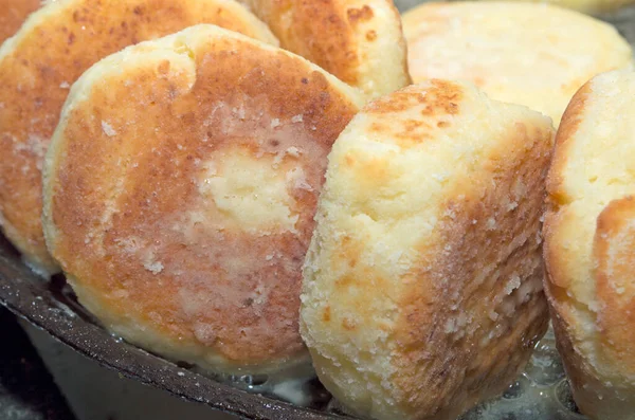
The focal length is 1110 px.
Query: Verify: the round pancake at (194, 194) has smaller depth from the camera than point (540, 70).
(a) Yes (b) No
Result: a
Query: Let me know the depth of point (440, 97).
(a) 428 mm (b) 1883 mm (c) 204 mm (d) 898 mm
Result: c
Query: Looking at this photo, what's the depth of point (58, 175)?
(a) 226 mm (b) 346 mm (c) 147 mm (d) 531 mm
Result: a
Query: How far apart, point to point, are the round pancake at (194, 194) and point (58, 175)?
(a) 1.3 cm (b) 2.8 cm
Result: b
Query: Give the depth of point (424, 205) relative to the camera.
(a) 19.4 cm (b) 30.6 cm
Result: a
